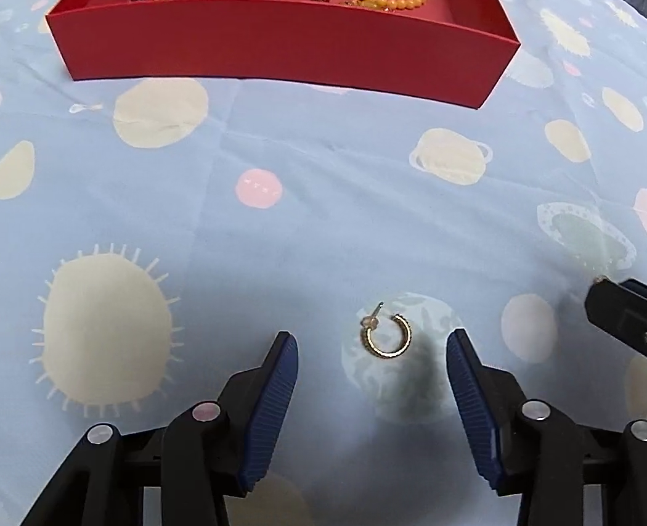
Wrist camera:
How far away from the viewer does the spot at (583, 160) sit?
18.2 centimeters.

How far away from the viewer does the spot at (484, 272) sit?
14.9 centimeters.

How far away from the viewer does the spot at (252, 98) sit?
17.0 centimeters.

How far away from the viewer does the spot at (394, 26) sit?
14.0 centimeters.

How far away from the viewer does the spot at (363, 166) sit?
16.2 centimeters.

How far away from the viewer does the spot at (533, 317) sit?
14.4 centimeters.

